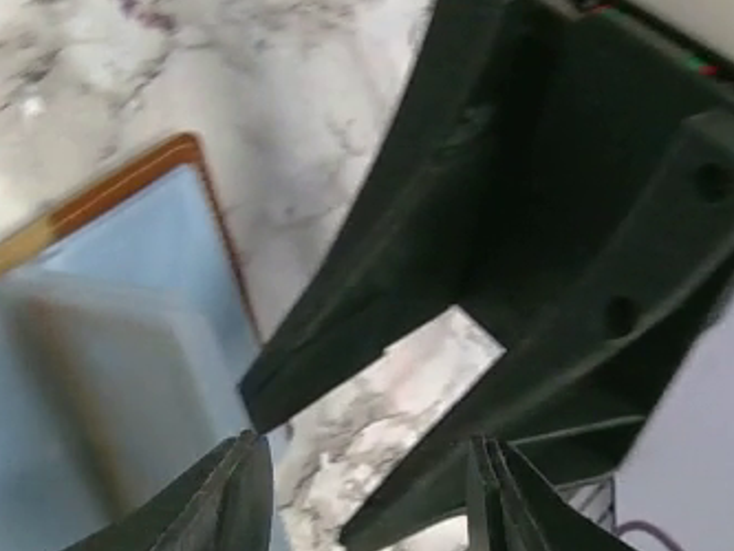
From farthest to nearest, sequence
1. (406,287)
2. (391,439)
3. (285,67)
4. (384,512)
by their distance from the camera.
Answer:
(391,439)
(285,67)
(406,287)
(384,512)

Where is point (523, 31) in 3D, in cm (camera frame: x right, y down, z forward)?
(3.6, -5.5, 20.1)

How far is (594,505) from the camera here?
2.414ft

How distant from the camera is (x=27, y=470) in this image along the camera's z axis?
6.97 inches

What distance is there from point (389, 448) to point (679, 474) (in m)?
0.488

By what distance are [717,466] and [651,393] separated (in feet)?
1.972

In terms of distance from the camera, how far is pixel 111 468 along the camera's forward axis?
0.644ft

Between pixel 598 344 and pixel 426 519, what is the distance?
0.057 meters

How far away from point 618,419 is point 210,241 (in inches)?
4.59

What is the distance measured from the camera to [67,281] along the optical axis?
0.189 m

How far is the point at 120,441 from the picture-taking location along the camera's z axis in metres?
0.190

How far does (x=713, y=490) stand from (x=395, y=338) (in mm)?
605

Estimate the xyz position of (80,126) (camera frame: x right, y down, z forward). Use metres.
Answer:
(-0.068, -0.035, 0.212)

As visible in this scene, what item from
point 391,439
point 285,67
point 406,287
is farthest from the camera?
point 391,439

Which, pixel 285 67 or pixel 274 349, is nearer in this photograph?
pixel 274 349

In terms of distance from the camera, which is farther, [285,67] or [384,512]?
[285,67]

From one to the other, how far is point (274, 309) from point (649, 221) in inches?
5.63

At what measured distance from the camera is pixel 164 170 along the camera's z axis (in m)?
0.227

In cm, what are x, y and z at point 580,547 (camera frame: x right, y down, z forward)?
(2.3, 3.0, 9.1)

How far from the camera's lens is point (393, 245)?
213mm

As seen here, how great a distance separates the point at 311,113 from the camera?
31.5cm

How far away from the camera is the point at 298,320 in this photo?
0.212m

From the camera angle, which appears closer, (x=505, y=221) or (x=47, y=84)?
(x=47, y=84)
